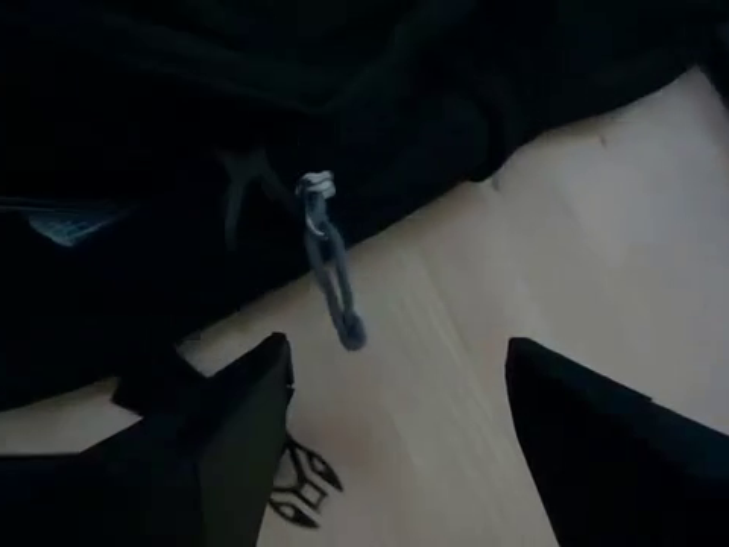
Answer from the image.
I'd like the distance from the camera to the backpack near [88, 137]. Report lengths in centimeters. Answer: Depth: 17.9 centimetres.
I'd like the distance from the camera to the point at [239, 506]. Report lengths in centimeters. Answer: Depth: 7.2 centimetres.
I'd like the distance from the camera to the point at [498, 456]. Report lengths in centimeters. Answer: Depth: 21.0 centimetres.
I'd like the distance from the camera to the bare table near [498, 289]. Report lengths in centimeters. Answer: Depth: 23.0 centimetres.
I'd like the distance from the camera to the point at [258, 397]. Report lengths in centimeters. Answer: Depth: 7.9 centimetres.
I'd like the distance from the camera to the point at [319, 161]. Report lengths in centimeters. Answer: Depth: 19.2 centimetres.
